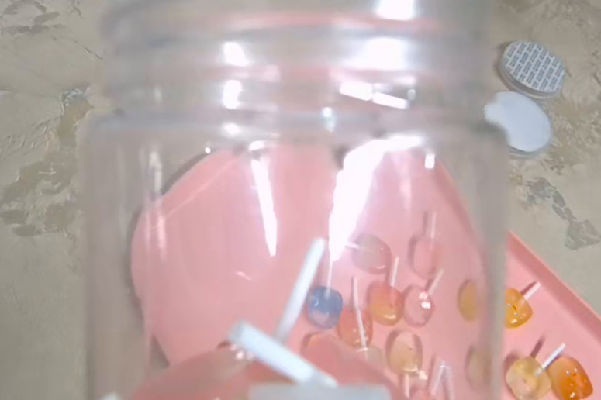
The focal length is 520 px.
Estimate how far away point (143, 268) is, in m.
0.063
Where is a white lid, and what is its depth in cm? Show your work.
Pixel: (512, 110)
Opposite edges: (499, 92), (542, 151)
Size in the image = √((542 - 499)² + (151 - 92)²) = 73 px
Actual size ≈ 5.5 cm
Distance = focal length · actual size / size in the image = 520 · 5.5 / 73 = 39.2 cm
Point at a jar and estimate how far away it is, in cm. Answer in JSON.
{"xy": [280, 256], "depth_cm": 6.0}
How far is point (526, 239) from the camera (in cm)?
35.5
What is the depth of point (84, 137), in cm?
35.1
